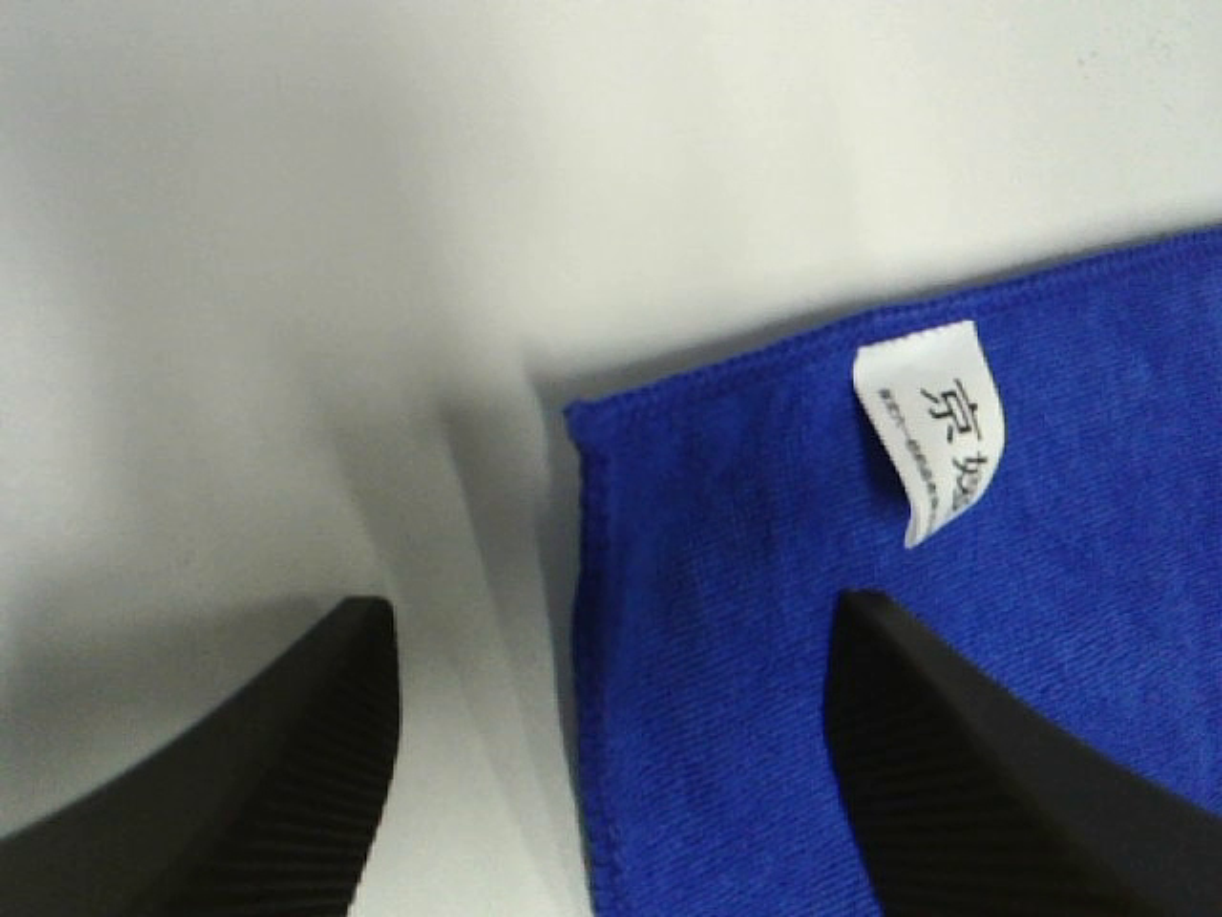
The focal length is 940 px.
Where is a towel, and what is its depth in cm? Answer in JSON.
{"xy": [764, 633], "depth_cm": 14.8}
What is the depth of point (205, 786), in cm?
7.6
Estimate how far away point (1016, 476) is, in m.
0.167
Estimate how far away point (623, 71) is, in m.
0.139
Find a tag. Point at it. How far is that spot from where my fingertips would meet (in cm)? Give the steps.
Where the fingertips would meet: pixel (606, 664), depth ≈ 12.1 cm
Tag: pixel (930, 430), depth ≈ 15.0 cm
Ahead = object depth - fingertip depth = 15.0 - 12.1 = 2.9 cm
Right of the fingertips ≈ 5.1 cm
Down from the fingertips ≈ -3.0 cm
Total distance = sqrt(ahead^2 + right^2 + down^2) = sqrt(2.9^2 + 5.1^2 + (-3.0)^2) = 6.6 cm
